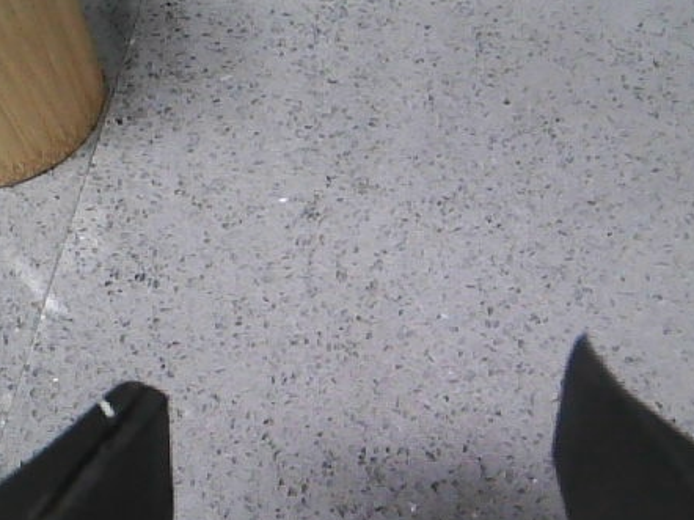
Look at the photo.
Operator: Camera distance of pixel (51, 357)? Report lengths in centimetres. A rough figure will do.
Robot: 25 cm
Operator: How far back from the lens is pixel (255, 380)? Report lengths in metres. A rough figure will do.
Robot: 0.25 m
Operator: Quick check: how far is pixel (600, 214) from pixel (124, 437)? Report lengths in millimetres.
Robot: 229 mm
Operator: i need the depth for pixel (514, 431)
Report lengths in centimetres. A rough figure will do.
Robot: 25 cm
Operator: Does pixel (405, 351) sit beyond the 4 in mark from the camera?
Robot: yep
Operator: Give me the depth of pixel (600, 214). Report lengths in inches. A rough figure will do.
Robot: 11 in
